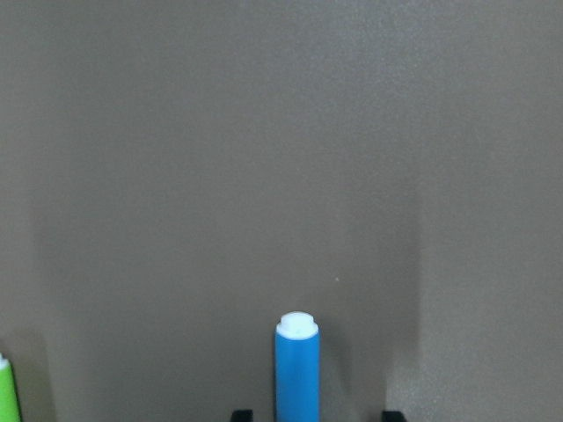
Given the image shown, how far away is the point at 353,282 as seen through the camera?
151 mm

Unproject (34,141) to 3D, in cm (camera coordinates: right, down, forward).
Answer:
(-9.2, -2.5, 15.1)

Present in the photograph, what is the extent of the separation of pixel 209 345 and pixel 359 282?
6.1 cm

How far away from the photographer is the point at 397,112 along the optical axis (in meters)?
0.147

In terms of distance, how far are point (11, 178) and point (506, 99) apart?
184 millimetres

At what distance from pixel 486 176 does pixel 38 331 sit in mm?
178

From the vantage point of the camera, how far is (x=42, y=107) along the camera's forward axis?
150 mm

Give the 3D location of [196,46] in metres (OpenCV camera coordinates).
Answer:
(-0.031, -0.059, 0.147)

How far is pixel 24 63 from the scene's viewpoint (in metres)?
0.149

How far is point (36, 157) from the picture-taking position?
0.495 feet

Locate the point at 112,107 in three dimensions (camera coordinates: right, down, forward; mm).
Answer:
(-62, -38, 149)

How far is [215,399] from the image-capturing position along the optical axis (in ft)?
0.507

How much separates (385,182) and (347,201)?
0.016 m

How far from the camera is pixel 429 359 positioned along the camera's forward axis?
0.152 meters

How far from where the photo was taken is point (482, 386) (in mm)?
153

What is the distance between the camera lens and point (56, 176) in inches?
5.95

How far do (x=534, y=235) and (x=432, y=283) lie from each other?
1.62 inches

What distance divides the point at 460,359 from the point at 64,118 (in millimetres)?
173
